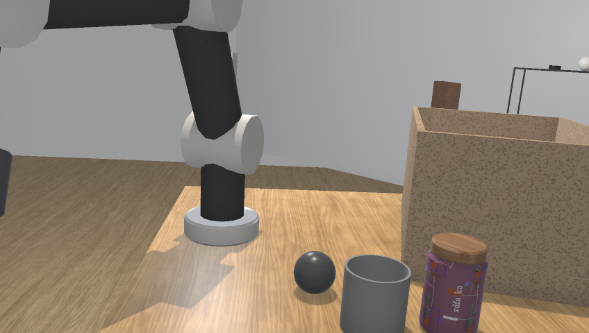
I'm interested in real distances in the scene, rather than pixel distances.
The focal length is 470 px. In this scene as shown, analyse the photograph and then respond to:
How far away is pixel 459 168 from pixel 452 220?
75 millimetres

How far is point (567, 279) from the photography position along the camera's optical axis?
2.080 feet

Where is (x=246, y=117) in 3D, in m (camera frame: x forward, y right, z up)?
(0.752, -0.076, 0.079)

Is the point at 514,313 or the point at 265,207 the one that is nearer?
the point at 514,313

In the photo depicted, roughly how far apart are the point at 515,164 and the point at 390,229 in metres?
0.319

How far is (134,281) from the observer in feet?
2.085

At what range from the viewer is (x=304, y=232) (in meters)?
0.853

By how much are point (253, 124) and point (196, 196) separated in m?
0.330

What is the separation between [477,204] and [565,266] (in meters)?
0.142

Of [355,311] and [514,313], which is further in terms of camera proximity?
[514,313]

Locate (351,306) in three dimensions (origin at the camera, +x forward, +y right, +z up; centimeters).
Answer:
(52.7, 6.4, -15.8)

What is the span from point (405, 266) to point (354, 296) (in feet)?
0.244

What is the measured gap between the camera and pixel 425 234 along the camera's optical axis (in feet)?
2.180

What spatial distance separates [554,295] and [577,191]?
0.150 meters

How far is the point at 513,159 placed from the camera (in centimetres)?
61.8

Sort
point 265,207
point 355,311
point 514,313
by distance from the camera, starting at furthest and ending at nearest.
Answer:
point 265,207, point 514,313, point 355,311

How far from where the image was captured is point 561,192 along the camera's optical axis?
613 mm

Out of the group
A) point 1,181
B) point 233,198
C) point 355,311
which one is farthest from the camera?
point 233,198

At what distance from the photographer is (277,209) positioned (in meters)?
0.973

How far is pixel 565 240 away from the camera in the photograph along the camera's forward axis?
62.4 centimetres

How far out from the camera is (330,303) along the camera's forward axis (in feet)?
1.992

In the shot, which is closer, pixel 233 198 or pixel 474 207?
pixel 474 207

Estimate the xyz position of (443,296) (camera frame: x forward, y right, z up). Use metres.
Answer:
(0.522, 0.166, -0.145)
